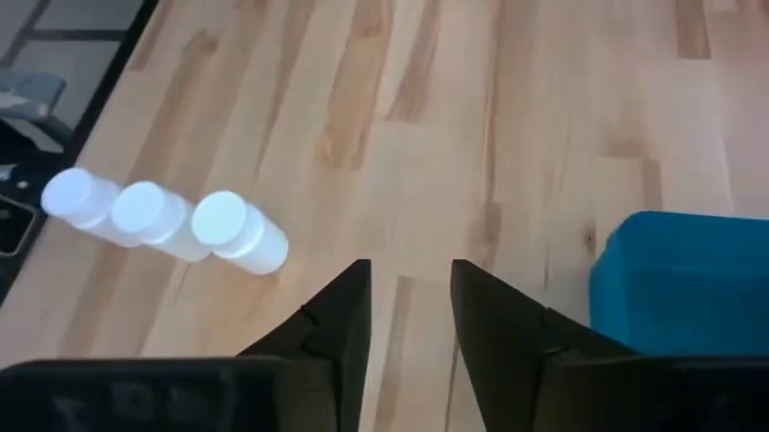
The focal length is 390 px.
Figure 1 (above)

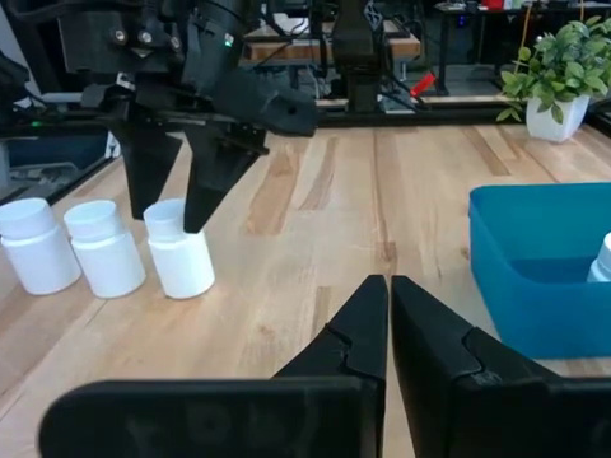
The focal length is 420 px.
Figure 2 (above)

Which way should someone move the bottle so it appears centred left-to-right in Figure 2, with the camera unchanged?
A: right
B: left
A
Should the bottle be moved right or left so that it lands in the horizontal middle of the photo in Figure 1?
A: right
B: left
A
